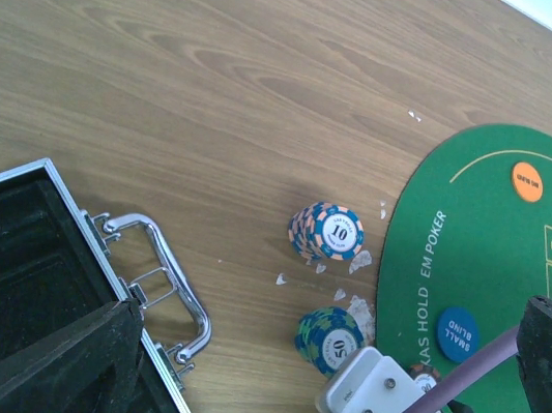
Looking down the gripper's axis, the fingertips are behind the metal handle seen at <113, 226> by fifteen centimetres.
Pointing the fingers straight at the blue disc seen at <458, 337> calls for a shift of twelve centimetres to the right and twenty-two centimetres down.
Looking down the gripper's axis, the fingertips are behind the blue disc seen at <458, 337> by twenty centimetres.
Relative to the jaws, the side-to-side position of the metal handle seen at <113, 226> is fourteen centimetres to the left.
